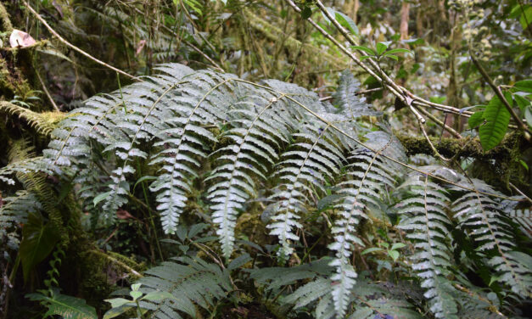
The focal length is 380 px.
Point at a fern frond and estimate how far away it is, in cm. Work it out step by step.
Pixel: (244, 161)
Edges: (222, 249), (266, 100)
Span in the image = √((266 − 222)² + (249 − 100)²) = 155 px
Actual span ≈ 44.1 cm
Depth = focal length × actual span / span in the image = 380 × 44.1 / 155 = 108.1 cm
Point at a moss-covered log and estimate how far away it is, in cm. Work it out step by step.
Pixel: (461, 147)
Edges: (400, 142), (518, 147)
Span in the image = √((518 − 400)² + (147 − 142)²) = 118 px
Actual span ≈ 40.7 cm
Depth = focal length × actual span / span in the image = 380 × 40.7 / 118 = 131.1 cm
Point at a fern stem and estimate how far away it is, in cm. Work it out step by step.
Pixel: (373, 150)
Edges: (233, 79), (513, 198)
Span in the image = √((513 − 233)² + (198 − 79)²) = 304 px
Actual span ≈ 92.8 cm
Depth = focal length × actual span / span in the image = 380 × 92.8 / 304 = 116.0 cm
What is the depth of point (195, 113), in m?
1.125
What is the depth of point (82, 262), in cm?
151.2
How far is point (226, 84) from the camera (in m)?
1.272
